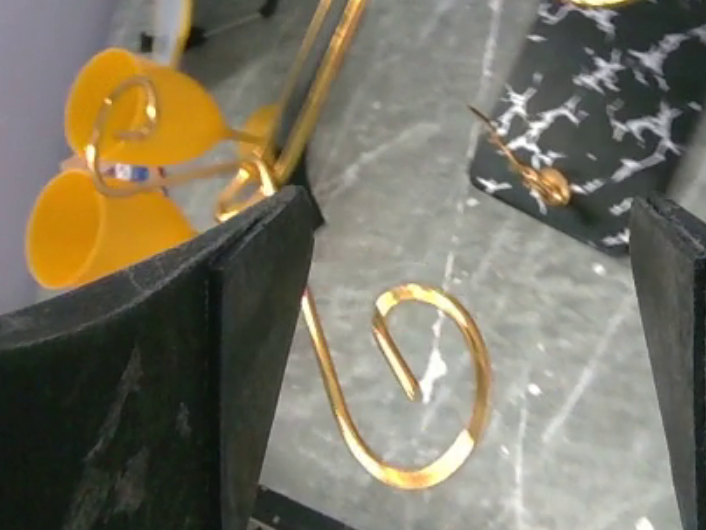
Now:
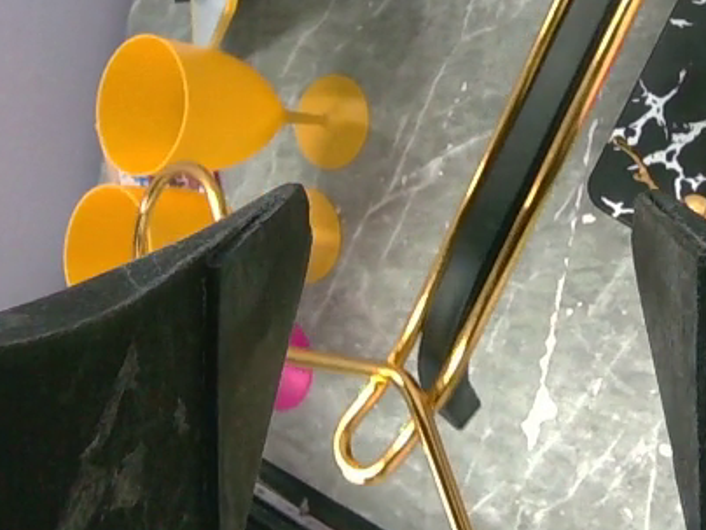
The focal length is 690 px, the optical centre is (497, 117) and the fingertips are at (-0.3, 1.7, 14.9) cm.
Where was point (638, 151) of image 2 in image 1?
[504, 138]
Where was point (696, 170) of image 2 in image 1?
[548, 149]
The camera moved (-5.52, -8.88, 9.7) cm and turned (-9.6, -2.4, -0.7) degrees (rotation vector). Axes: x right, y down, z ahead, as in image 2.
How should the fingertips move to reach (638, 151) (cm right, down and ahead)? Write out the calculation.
Match in image 1: (504, 138)
Lens distortion: small
With the camera's turn undone = (504, 138) rotated by (9.6, 2.4, 0.7) degrees = (534, 22)
Parallax in y = 22 - 151 = -129 px
Pixels from centre = 22 - 117 = -95 px
Depth = (focal length * move down - pixels from centre * move ahead) / parallax = (690 * (-8.88) - (-95) * 9.7) / (-129) = (-6127.2 - (-921.5)) / (-129) = -5205.7 / (-129) = 40.4 cm
Right of the camera = (x - centre x) * depth / focal length = (638 - 497) * 40.4 / 690 = 8.3 cm
Down from the camera = (y - centre y) * depth / focal length = (151 - 117) * 40.4 / 690 = 2.0 cm
Offset = (right, down, depth) - fingertips = (8.3, 2.0, 40.4) - (-0.3, 1.7, 14.9) = (8.6, 0.3, 25.5) cm
Between the fingers? no
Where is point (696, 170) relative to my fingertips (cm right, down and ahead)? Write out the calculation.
Match in image 1: (548, 149)
Lens distortion: small
With the camera's turn undone = (548, 149) rotated by (9.6, 2.4, 0.7) degrees = (578, 34)
Parallax in y = 34 - 170 = -136 px
Pixels from centre = 34 - 117 = -83 px
Depth = (focal length * move down - pixels from centre * move ahead) / parallax = (690 * (-8.88) - (-83) * 9.7) / (-136) = (-6127.2 - (-805.1)) / (-136) = -5322.1 / (-136) = 39.1 cm
Right of the camera = (x - centre x) * depth / focal length = (696 - 497) * 39.1 / 690 = 11.3 cm
Down from the camera = (y - centre y) * depth / focal length = (170 - 117) * 39.1 / 690 = 3.0 cm
Offset = (right, down, depth) - fingertips = (11.3, 3.0, 39.1) - (-0.3, 1.7, 14.9) = (11.6, 1.3, 24.2) cm
Between the fingers? no
